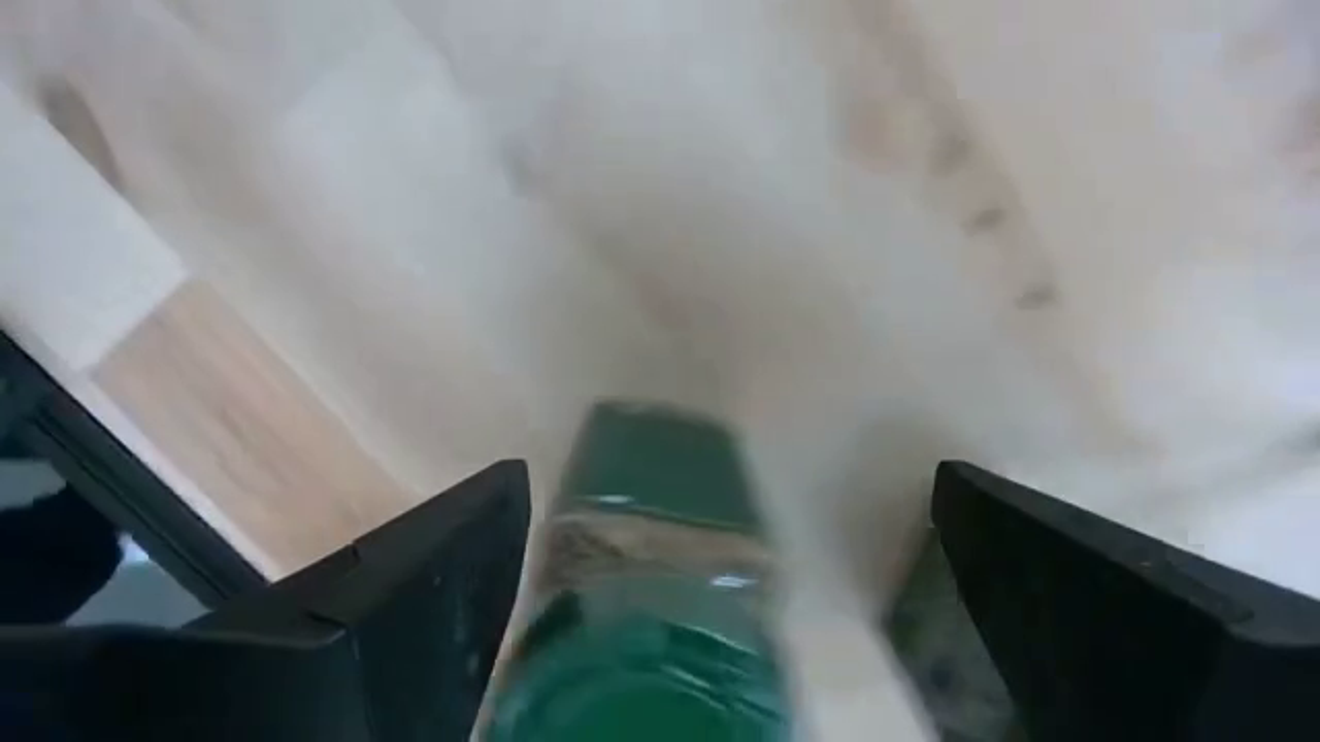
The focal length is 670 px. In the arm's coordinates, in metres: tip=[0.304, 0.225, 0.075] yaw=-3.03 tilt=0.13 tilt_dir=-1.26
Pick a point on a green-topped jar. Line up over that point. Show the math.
Green-topped jar: at (656, 588)
Spot straight below the gripper: (717, 370)
Gap right in the picture ≈ -0.012 m
Gap up in the picture ≈ -0.012 m
Picture right, in the arm's axes = (cos(yaw), sin(yaw)) = (cos(-3.03), sin(-3.03)) = (-0.994, -0.111)
Picture up, in the arm's axes = (-sin(yaw), cos(yaw)) = (0.111, -0.994)
Move = gap right * picture right + gap up * picture up = -0.012 * (-0.994, -0.111) + (-0.012) * (0.111, -0.994) = (0.011, 0.013) m
Goal = tip + move = (0.304, 0.225) + (0.011, 0.013) = (0.315, 0.238) m
Length of the move = sqrt(0.011^2 + 0.013^2) = 0.017 m
Lined up before moving (within 0.02 m)? 0.017 < 0.02, so yes
